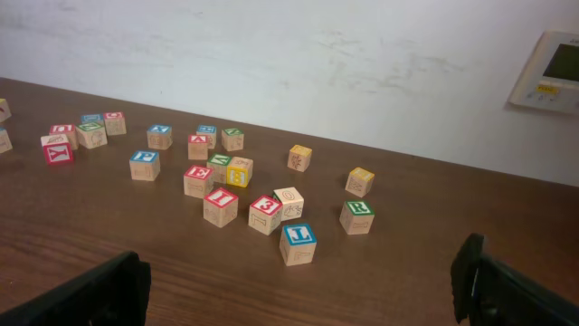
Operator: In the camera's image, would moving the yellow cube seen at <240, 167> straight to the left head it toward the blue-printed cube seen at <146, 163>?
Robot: yes
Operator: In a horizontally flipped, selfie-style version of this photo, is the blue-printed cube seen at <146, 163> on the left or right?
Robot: right
